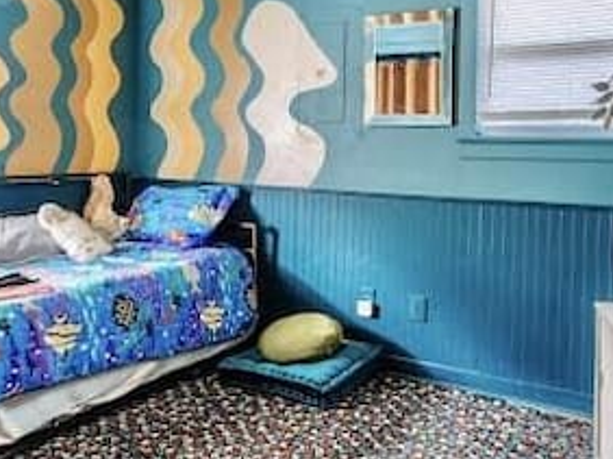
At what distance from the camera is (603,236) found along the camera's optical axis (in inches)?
116

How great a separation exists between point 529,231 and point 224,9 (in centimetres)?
209

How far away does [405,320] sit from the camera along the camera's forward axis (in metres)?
3.49

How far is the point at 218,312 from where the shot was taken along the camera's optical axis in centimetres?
345

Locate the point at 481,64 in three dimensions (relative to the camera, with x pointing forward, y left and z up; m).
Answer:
(3.18, -0.83, 0.79)

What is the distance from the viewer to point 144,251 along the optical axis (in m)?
3.54

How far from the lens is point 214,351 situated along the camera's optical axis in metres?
3.52

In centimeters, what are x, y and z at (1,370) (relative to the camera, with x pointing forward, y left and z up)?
(242, 105, -47)

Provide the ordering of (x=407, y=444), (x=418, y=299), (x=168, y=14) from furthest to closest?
(x=168, y=14) → (x=418, y=299) → (x=407, y=444)

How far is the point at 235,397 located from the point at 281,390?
0.69 ft

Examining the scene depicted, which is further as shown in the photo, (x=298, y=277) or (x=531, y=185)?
(x=298, y=277)

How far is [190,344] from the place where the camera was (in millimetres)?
3284

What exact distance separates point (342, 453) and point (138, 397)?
1040 millimetres

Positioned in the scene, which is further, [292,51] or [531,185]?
[292,51]

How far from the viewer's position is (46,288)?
2705mm

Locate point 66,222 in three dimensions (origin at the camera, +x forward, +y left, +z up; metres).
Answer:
(3.44, 1.20, 0.04)

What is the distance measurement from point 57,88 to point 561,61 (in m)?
2.68

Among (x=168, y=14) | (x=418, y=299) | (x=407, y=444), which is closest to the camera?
(x=407, y=444)

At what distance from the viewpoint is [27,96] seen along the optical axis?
365 centimetres

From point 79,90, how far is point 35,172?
21.9 inches

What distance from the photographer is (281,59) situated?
372 centimetres

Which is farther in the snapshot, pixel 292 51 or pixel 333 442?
pixel 292 51

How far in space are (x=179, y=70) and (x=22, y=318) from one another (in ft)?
6.71
